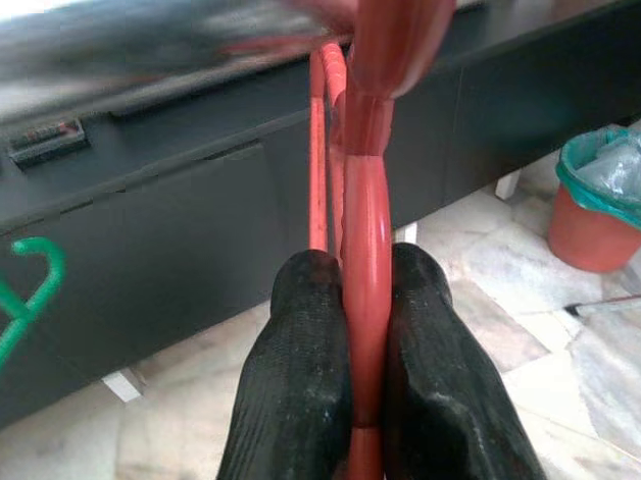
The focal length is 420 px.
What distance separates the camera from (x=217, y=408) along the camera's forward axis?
0.854 m

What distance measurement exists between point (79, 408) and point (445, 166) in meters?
0.927

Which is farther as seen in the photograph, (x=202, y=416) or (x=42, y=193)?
(x=202, y=416)

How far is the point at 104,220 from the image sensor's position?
1.706ft

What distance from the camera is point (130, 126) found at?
1.964 feet

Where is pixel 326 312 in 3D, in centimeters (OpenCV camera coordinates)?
(0.1, 1.2, 6.7)

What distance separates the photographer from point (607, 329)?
0.898m

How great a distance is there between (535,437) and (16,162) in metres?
0.962

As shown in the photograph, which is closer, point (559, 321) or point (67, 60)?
point (67, 60)

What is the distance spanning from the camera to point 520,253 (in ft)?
3.536

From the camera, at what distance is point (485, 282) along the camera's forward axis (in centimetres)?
101.9

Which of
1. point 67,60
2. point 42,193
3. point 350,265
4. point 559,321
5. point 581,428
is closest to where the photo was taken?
point 67,60

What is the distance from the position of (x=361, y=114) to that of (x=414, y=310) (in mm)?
33

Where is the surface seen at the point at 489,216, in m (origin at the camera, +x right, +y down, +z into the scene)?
(0.490, -0.068, 1.186)

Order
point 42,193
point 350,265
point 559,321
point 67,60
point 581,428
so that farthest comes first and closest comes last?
point 559,321 > point 581,428 > point 42,193 > point 350,265 > point 67,60

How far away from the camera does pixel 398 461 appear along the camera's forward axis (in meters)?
0.062

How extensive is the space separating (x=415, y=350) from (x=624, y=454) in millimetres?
934

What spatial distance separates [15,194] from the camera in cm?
50.5

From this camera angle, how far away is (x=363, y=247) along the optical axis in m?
0.070

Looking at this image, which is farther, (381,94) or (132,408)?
(132,408)

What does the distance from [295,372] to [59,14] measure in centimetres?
5.2

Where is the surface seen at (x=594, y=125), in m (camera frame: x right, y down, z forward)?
(0.700, -0.292, 1.034)

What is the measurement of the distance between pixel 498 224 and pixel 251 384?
121.6cm
